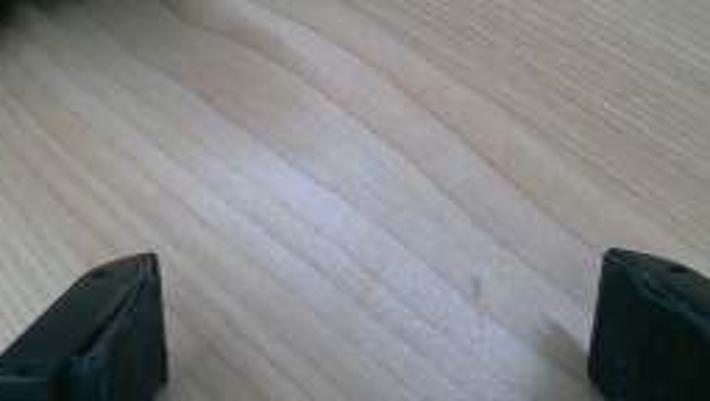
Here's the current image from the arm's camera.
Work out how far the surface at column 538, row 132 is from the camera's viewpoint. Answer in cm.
13.4 cm

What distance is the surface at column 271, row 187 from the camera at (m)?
0.123 m

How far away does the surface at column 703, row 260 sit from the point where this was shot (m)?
0.118 m

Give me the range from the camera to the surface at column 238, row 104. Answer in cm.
13.5 cm

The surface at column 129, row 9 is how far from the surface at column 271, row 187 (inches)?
2.6 in

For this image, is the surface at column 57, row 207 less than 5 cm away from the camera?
nope

